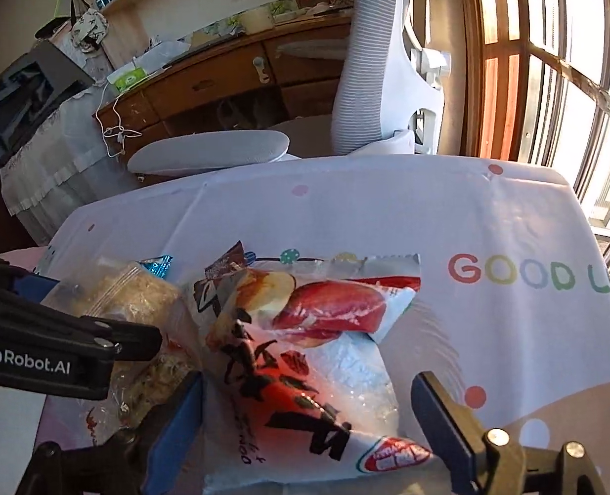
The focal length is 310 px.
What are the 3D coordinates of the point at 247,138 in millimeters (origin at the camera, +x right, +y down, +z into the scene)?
(-61, -120, 311)

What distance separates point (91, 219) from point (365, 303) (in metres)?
0.410

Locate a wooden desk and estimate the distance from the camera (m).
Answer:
(220, 81), 0.839 m

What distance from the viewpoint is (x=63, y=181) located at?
1.186 m

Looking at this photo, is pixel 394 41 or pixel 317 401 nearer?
pixel 317 401

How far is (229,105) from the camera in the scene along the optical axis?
1315mm

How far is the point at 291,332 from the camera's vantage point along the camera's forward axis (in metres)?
0.089

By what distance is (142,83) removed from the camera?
87.0 centimetres

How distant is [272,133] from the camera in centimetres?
30.9

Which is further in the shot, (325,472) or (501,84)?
(501,84)

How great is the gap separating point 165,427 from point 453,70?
2.377ft

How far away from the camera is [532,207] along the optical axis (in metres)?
0.165

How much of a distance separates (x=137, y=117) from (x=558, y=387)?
130.8 cm

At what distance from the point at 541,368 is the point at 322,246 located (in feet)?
0.468

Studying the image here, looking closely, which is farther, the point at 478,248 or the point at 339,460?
the point at 478,248

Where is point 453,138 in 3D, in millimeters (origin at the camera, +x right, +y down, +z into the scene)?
(352, -277, 637)

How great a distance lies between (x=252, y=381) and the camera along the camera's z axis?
0.244ft

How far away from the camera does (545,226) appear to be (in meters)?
0.152
